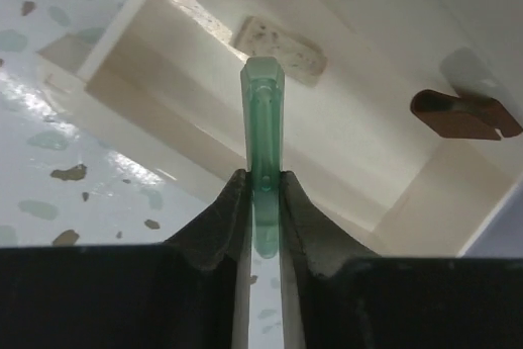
How far the fingers are from the slim translucent green pen @ (262, 103), in cm? Return JSON.
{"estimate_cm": 3.6}
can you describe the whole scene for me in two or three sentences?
dark gripper fingers hold a slim, see-through green object in the middle of the view. behind it is a pale, open tray or box with a small tan piece in it, and a reddish-brown item shows on the right. the surface around the tray is light with brown and grey-green speckles.
Would you say the brown handle @ (465, 113) is less than 5.5 cm from the gripper's fingertips? Return JSON.
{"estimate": false}
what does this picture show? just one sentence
a gripper holding a slim translucent green object above a pale tray on a speckled surface.
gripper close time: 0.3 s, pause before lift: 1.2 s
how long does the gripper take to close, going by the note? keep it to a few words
0.3 s
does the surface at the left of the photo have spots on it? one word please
yes
From the camera, how far is the small speckled eraser @ (279, 47), in cm? Return JSON.
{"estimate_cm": 22.8}
